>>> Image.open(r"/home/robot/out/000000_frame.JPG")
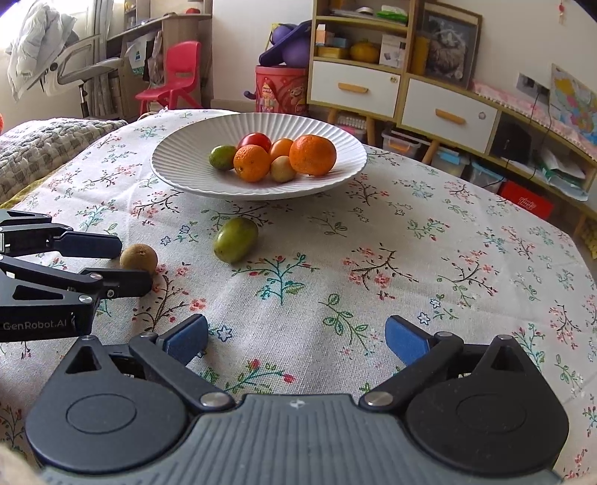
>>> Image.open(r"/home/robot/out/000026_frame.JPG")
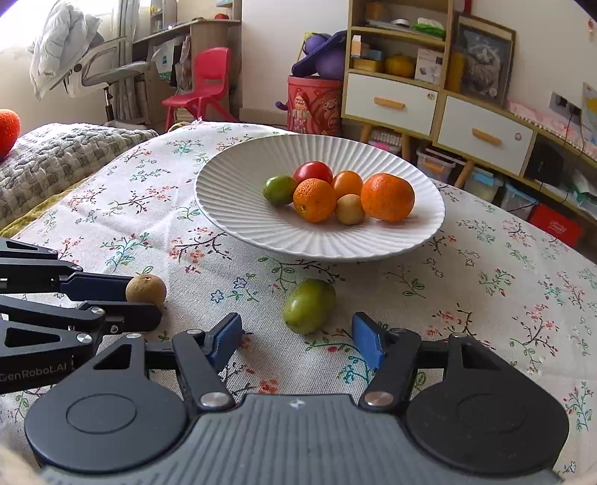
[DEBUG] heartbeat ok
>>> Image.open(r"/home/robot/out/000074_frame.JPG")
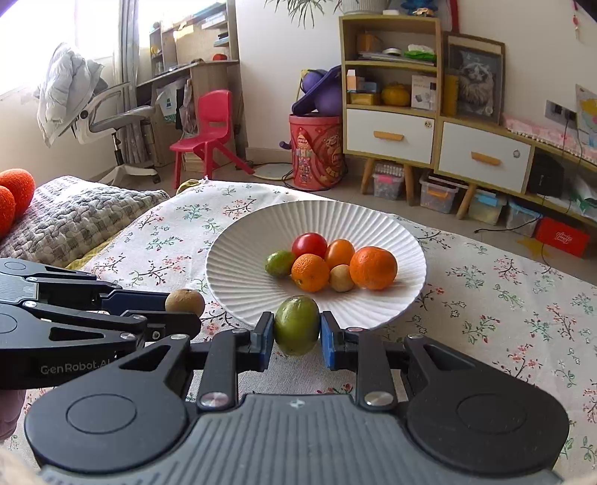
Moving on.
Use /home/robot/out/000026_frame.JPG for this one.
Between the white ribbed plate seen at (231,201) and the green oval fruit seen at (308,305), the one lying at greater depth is the white ribbed plate.
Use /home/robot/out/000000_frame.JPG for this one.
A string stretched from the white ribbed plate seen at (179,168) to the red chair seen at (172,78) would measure 55.8 inches.
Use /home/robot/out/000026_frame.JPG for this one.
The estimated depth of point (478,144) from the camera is 31.4 inches.
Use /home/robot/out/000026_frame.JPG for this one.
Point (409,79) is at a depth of 32.6 inches.
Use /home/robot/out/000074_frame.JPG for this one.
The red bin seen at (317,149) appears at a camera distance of 45.9 inches.
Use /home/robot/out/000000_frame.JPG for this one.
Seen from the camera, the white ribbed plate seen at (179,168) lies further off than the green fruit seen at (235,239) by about 2.1 inches.
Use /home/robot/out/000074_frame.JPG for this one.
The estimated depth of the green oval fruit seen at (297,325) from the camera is 5.0 inches.
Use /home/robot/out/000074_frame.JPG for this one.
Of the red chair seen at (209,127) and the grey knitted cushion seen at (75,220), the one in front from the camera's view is the grey knitted cushion.
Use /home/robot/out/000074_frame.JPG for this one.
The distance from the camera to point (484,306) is 9.5 inches.
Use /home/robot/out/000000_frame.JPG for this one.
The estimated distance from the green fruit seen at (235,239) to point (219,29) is 67.0 inches.
